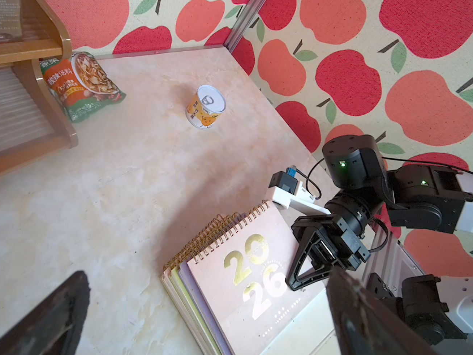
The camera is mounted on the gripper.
If my eyes are on the pink calendar and I'm where the camera is, should I glance right or left to spot the green snack packet at (84, 84)? Return JSON.
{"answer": "left"}
Which way should a virtual pan shift the view, left or right, so that the green snack packet at (84, 84) drifts toward the edge? Return JSON.
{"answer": "right"}
Reading the photo as a north-up map, which of the pink calendar or the green snack packet at (84, 84) would you reach first when walking in from its southern edge? Return JSON.
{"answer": "the pink calendar"}
